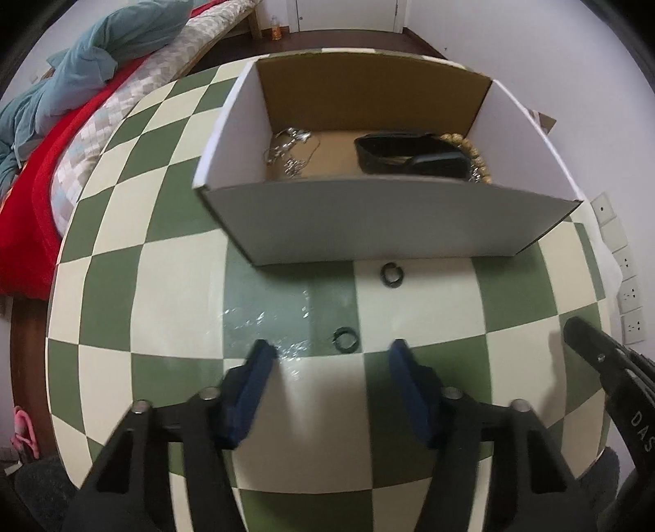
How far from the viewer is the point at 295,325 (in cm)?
13.0

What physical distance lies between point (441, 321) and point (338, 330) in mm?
58

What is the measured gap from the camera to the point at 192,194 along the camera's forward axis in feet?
0.528

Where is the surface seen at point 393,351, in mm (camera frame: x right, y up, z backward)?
(30, -34, -111)

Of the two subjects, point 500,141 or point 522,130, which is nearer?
point 522,130

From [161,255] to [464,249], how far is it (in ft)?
0.639

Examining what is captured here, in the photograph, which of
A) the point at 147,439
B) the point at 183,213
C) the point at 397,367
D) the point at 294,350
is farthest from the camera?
the point at 183,213

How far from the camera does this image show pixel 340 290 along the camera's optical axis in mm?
135

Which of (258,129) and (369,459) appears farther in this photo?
(258,129)

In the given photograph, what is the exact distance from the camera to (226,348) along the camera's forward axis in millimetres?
126

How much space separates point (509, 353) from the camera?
120 millimetres

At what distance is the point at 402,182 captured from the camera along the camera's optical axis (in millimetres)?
76

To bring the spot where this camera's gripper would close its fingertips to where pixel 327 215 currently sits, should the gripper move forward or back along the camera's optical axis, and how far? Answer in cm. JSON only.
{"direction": "back", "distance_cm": 3.6}

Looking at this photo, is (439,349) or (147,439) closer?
(147,439)

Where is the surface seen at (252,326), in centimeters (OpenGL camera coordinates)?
(-4.1, -2.6, -13.0)

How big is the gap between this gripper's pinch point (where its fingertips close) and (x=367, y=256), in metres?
0.051

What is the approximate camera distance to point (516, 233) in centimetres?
11.0

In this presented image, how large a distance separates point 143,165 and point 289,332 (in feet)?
0.723

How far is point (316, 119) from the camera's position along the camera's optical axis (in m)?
0.164

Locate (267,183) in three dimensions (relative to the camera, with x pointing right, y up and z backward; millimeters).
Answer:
(-20, 30, -75)

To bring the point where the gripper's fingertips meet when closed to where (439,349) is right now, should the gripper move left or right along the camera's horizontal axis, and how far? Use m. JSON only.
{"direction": "right", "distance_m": 0.060}

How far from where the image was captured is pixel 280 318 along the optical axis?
13.1 centimetres

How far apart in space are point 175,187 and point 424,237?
18.5cm

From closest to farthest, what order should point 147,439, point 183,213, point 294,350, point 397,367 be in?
point 147,439
point 397,367
point 294,350
point 183,213

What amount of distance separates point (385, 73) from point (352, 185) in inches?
4.84

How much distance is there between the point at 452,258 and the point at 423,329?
0.049m

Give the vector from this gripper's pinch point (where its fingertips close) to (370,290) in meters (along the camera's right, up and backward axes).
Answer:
(0.022, 0.028, -0.004)
